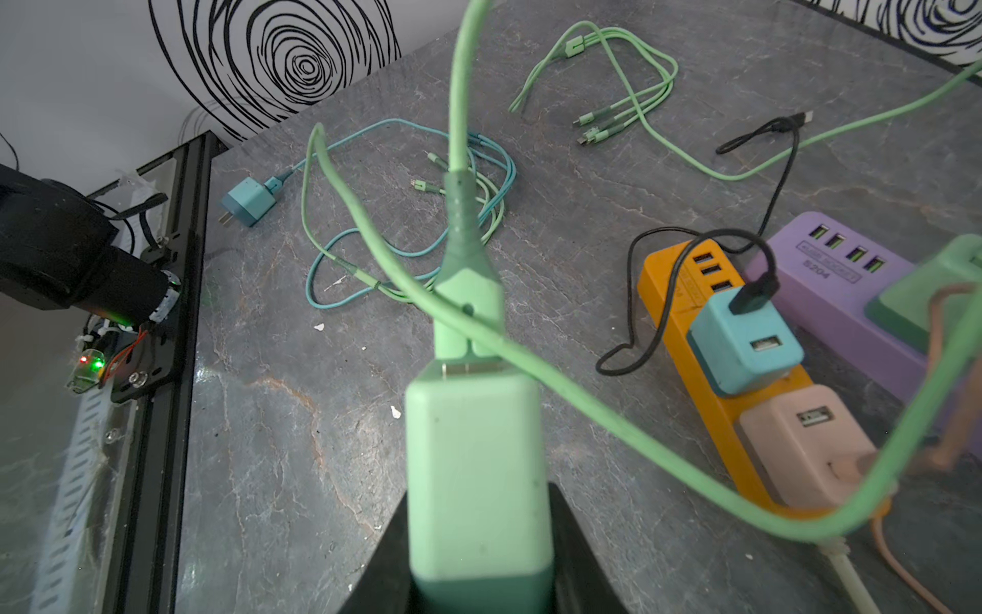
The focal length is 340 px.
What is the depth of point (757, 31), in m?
0.351
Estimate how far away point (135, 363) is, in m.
0.344
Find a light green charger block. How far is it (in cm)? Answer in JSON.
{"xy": [475, 451], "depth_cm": 6.1}
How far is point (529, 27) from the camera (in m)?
0.459
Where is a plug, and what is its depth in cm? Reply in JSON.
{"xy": [748, 350], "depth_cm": 15.7}
